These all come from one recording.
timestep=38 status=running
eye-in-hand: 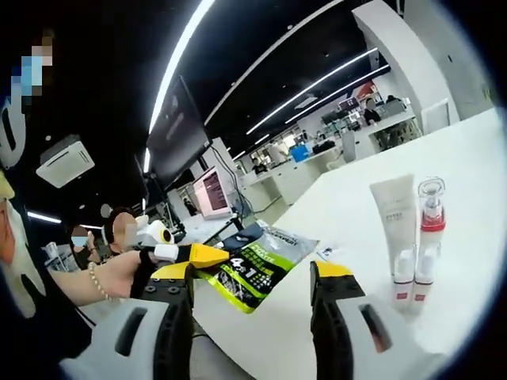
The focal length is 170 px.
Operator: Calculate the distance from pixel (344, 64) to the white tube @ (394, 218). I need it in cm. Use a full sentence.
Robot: The real-world distance between pixel (344, 64) and the white tube @ (394, 218) is approximately 519 centimeters.
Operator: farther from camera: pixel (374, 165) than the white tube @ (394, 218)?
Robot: Yep
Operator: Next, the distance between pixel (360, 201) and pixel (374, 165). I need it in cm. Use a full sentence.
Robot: Pixel (360, 201) and pixel (374, 165) sit about 38 centimeters from each other.
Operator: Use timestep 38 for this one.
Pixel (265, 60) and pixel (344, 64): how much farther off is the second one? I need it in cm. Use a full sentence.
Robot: Relative to the camera, pixel (344, 64) is deeper than pixel (265, 60) by 66 centimeters.
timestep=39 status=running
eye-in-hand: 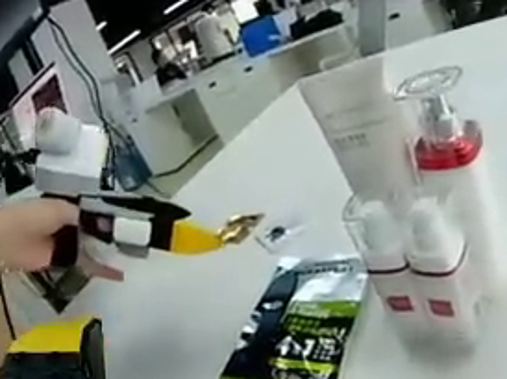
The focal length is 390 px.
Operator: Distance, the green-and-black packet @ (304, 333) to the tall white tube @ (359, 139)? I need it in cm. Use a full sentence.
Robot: The segment joining the green-and-black packet @ (304, 333) and the tall white tube @ (359, 139) has a length of 17 centimeters.
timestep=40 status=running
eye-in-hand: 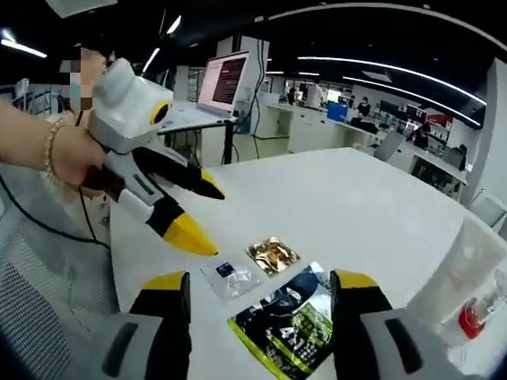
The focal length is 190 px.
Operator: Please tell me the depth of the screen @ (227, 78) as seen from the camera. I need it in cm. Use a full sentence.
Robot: The range from the camera to the screen @ (227, 78) is 60 centimeters.
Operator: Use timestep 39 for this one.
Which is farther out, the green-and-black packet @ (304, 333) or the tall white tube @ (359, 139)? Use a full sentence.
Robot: In terms of distance to the camera, between the green-and-black packet @ (304, 333) and the tall white tube @ (359, 139) the larger belongs to the green-and-black packet.
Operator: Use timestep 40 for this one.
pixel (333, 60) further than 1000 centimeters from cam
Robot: Nope
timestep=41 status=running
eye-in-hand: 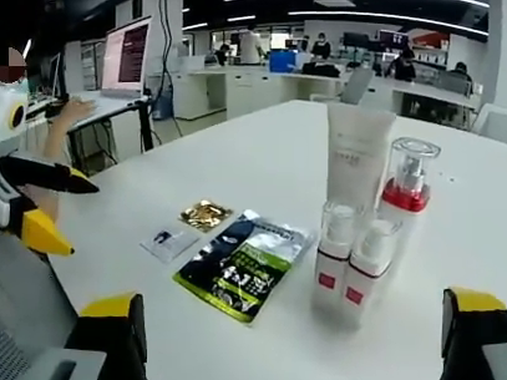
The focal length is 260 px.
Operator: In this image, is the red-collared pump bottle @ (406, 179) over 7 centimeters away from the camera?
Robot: Yep
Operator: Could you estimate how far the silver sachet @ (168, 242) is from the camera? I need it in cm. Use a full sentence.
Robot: From the lens, the silver sachet @ (168, 242) is about 35 centimeters away.
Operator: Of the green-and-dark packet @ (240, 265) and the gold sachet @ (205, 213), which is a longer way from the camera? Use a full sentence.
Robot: In terms of distance to the camera, between the green-and-dark packet @ (240, 265) and the gold sachet @ (205, 213) the larger belongs to the gold sachet.
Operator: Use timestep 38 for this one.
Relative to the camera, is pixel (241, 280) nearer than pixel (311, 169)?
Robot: Yep
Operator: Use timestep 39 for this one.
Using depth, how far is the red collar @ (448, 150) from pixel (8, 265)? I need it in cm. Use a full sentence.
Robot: The Euclidean distance from the red collar @ (448, 150) to pixel (8, 265) measures 35 centimeters.
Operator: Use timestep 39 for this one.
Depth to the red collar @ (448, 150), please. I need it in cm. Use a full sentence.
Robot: Along the camera's viewing axis, the red collar @ (448, 150) is 20 centimeters out.
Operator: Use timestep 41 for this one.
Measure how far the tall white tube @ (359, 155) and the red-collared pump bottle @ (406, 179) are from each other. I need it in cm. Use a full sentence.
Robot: The red-collared pump bottle @ (406, 179) lies at a distance from the tall white tube @ (359, 155) of about 5 centimeters.
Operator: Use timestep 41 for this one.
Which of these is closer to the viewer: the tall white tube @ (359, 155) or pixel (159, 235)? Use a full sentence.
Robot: Between the tall white tube @ (359, 155) and pixel (159, 235), the one that comes first in depth is the tall white tube @ (359, 155).
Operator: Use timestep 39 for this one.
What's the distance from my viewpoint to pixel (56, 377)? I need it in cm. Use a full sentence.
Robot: Seen from the camera, pixel (56, 377) lies at a depth of 8 centimeters.
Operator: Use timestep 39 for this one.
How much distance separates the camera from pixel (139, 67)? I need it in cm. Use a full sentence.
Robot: The z-distance from the camera to pixel (139, 67) is 562 centimeters.
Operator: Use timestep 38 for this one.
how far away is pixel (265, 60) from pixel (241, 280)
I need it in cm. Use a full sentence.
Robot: Pixel (265, 60) lies at a distance from pixel (241, 280) of about 343 centimeters.
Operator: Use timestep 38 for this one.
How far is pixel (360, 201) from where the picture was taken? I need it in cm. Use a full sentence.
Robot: Pixel (360, 201) sits 50 centimeters from the camera.
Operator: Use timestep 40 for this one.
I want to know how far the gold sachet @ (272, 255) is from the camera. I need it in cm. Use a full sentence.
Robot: As far as I can tell, the gold sachet @ (272, 255) is 29 centimeters from the camera.
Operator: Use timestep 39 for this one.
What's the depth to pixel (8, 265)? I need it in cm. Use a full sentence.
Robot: Pixel (8, 265) appears at a camera distance of 29 centimeters.
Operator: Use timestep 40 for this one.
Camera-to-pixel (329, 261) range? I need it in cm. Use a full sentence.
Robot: The image puts pixel (329, 261) at a depth of 28 centimeters.
